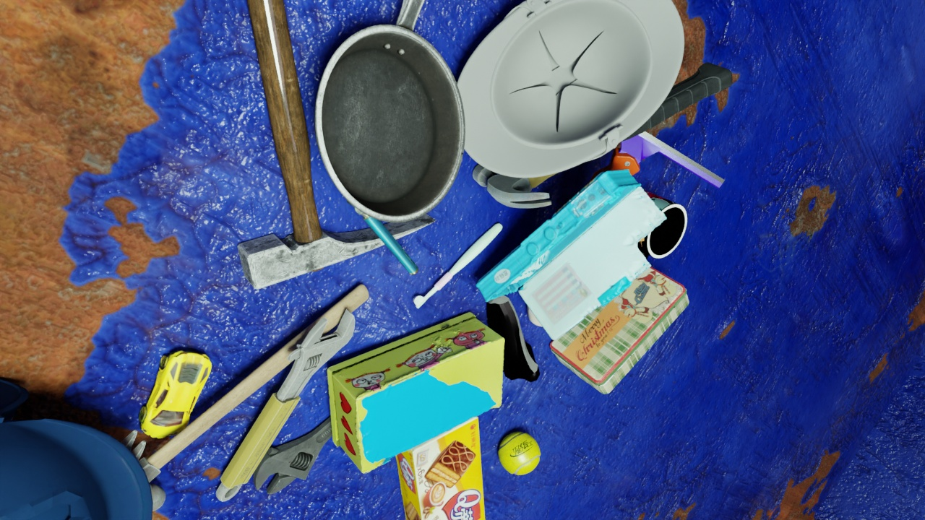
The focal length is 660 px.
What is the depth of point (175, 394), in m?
0.674
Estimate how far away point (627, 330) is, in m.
0.996
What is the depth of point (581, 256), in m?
0.771
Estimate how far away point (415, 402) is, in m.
0.799
